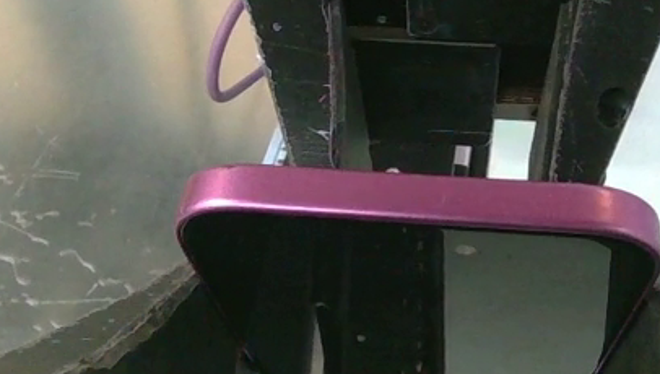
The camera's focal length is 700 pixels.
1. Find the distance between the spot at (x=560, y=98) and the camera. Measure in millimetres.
153 mm.
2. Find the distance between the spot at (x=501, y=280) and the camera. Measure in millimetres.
103 mm.
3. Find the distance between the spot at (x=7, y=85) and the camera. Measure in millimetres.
499 mm.
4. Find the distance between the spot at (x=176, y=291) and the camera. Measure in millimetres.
115 mm.
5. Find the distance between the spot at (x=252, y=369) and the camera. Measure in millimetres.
143 mm.
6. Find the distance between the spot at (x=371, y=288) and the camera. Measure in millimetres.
110 mm.
